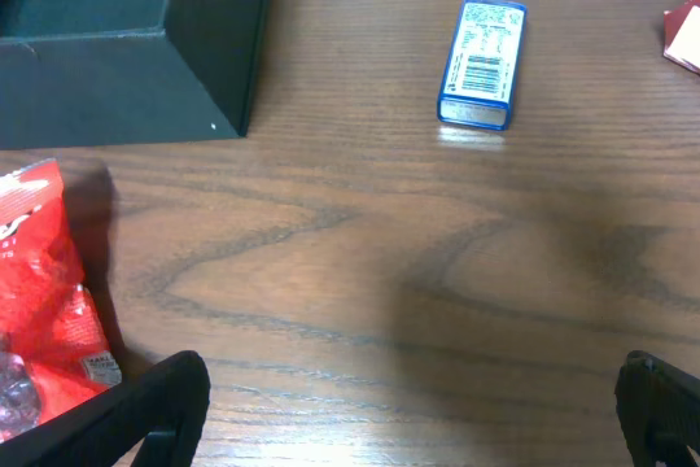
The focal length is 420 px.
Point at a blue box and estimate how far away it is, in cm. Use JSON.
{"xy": [482, 65], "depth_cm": 22.8}
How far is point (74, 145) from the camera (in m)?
0.246
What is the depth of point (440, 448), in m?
0.181
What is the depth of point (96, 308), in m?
0.211
